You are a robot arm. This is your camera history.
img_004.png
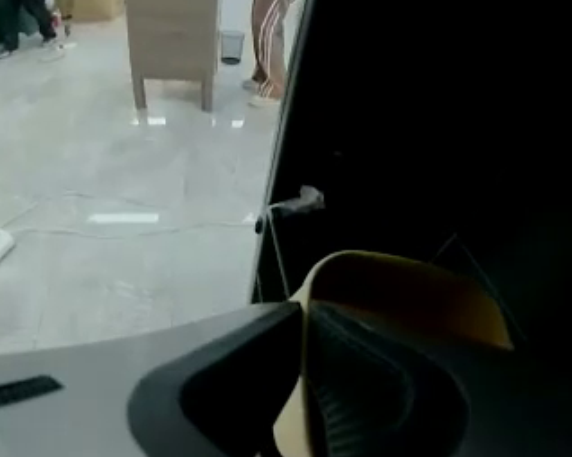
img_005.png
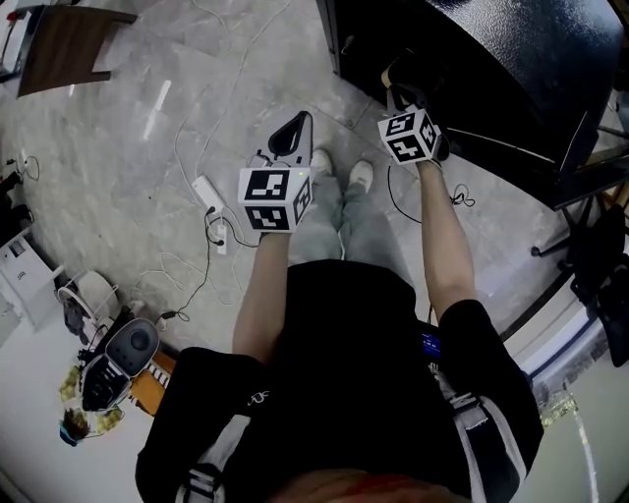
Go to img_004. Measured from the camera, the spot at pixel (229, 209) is 42 inches away.
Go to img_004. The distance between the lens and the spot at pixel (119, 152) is 47 inches.
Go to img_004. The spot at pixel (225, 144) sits 52 inches from the camera.
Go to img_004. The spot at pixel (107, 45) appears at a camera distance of 83 inches.
